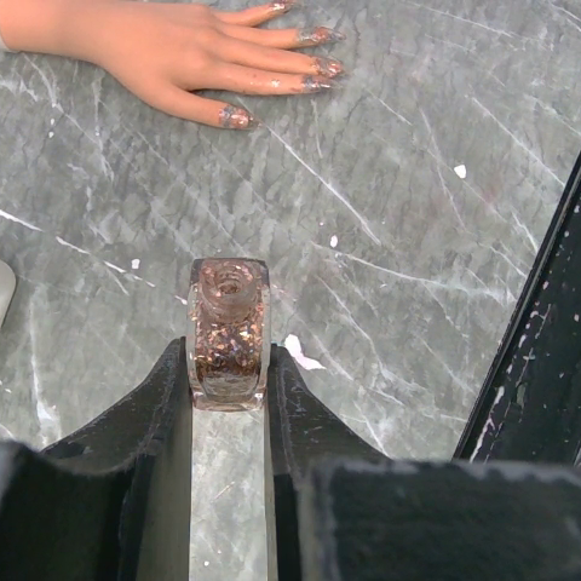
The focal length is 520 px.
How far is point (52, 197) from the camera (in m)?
0.39
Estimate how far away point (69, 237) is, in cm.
38.1
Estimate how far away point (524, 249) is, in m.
0.37
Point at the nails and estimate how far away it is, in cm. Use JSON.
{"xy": [316, 85], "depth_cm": 36.7}
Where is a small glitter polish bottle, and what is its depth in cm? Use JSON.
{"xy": [229, 317], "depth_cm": 11.8}
